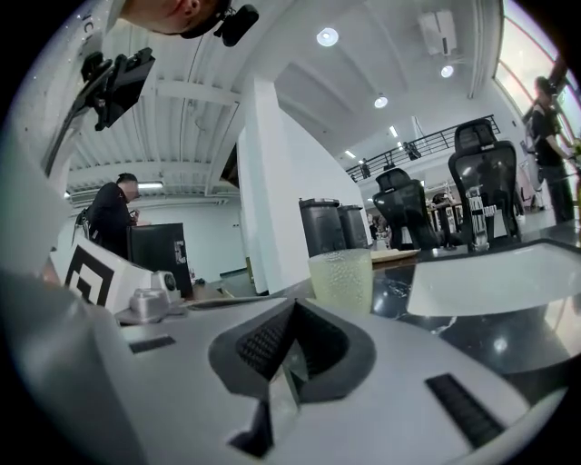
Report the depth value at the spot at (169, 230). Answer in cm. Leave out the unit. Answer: 72.7
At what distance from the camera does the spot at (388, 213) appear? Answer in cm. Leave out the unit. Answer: 115.6
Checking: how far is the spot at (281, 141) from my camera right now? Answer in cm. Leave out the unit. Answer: 91.0
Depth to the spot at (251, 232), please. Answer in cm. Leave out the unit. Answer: 156.0
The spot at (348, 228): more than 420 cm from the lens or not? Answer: no
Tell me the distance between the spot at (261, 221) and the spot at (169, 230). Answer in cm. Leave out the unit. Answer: 63.7
